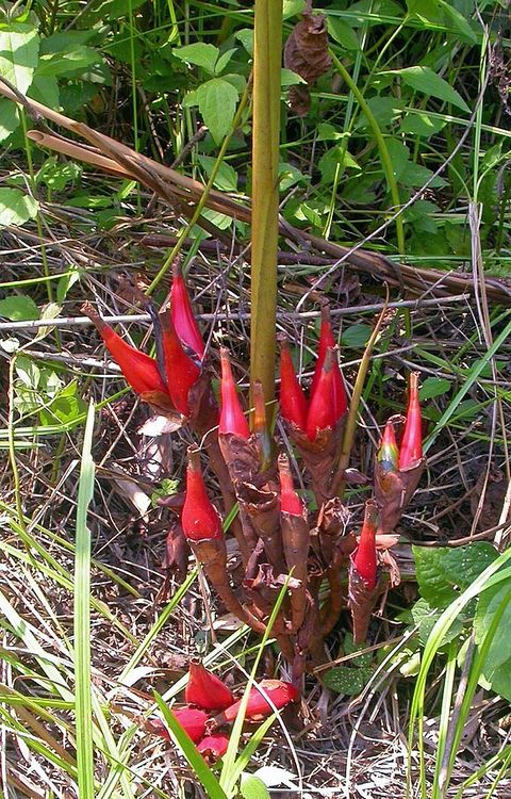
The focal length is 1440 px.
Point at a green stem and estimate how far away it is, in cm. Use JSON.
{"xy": [203, 196], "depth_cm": 106.5}
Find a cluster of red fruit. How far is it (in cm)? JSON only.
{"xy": [220, 708], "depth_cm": 103.3}
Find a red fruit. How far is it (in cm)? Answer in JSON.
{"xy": [336, 372], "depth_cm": 98.5}
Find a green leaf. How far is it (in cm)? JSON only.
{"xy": [429, 84], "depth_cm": 113.3}
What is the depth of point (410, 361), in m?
1.199
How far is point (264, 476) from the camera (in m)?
0.969
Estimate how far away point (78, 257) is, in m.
1.228
